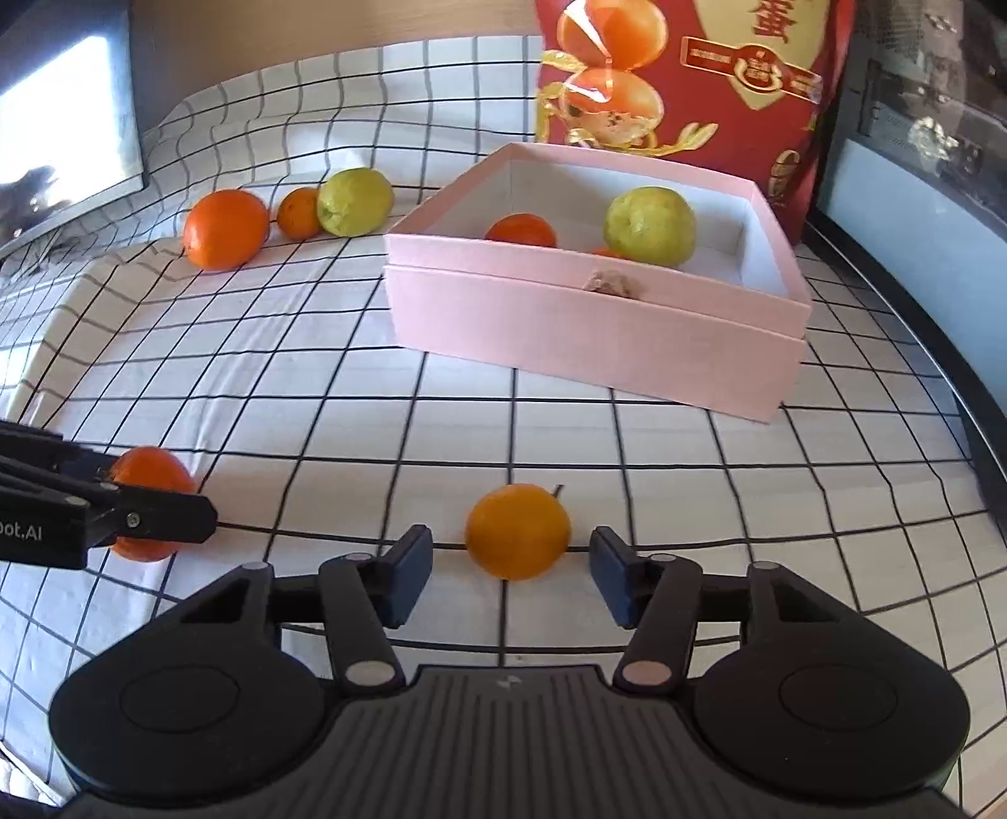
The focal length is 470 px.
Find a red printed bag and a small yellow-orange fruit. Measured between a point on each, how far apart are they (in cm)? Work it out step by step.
Red printed bag: pixel (693, 70), depth ≈ 26.3 cm
Small yellow-orange fruit: pixel (518, 531), depth ≈ 14.7 cm
Gap in the image plane ≈ 33.3 cm
Depth gap = 26.3 - 14.7 = 11.6 cm
Distance = sqrt(gap in the image plane^2 + depth gap^2) = sqrt(33.3^2 + 11.6^2) = 35.3 cm
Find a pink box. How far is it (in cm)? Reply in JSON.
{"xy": [586, 328], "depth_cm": 20.9}
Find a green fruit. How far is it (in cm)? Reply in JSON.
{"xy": [650, 225], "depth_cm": 27.2}
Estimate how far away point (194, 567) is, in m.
0.16
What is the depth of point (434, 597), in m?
0.16
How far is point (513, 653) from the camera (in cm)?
14.4
